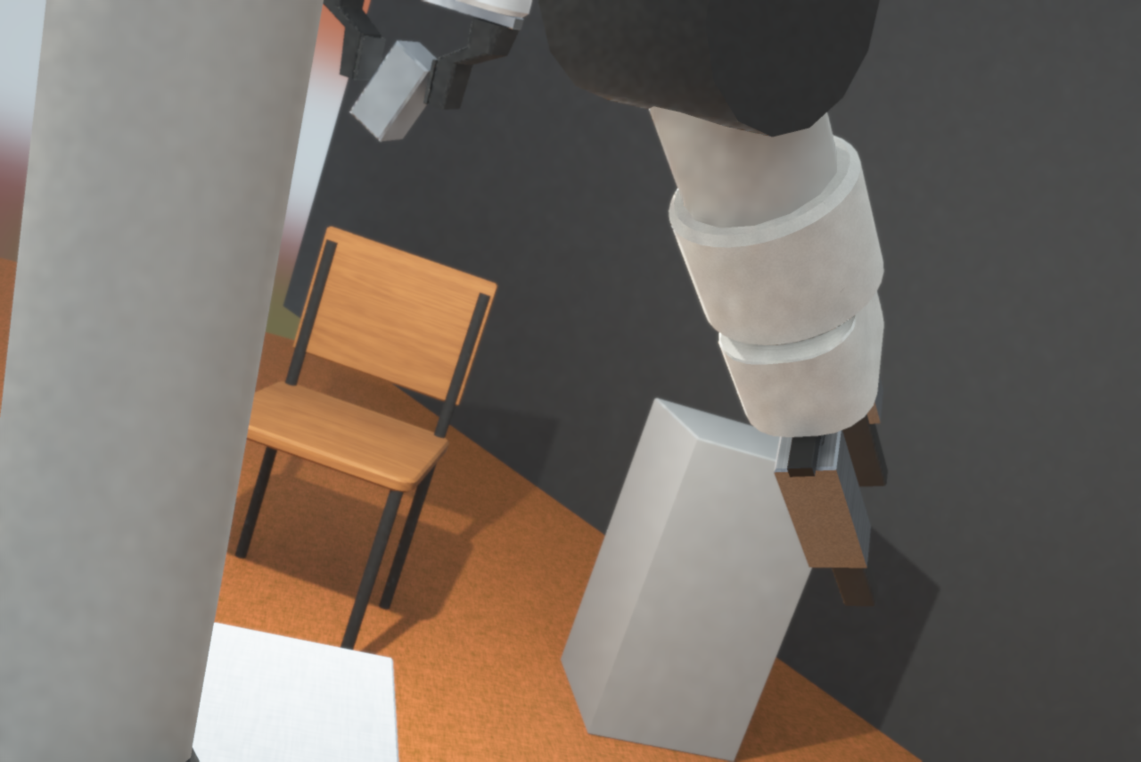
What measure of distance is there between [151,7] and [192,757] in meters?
0.202

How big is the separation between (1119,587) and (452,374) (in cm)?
165.5

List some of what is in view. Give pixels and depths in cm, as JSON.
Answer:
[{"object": "block", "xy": [395, 92], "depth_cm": 54.4}]

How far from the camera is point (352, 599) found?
2.477 metres

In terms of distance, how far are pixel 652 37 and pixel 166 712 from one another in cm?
22.9

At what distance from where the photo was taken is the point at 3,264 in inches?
174.77

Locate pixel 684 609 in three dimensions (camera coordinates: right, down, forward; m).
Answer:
(0.248, 0.500, 2.196)

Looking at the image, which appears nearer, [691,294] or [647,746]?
[647,746]

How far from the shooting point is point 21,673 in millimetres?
240

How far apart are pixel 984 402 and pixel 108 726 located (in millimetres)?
2699

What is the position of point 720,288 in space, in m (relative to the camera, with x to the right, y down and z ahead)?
(0.055, -0.034, 0.365)

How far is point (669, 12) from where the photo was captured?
285mm

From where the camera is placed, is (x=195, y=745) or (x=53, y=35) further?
(x=195, y=745)

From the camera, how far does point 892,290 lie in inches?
113.87

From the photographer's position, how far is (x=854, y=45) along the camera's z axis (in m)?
0.314

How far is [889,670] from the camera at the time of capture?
2.763 metres

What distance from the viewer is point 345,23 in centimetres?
54.5

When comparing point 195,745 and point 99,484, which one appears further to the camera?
point 195,745
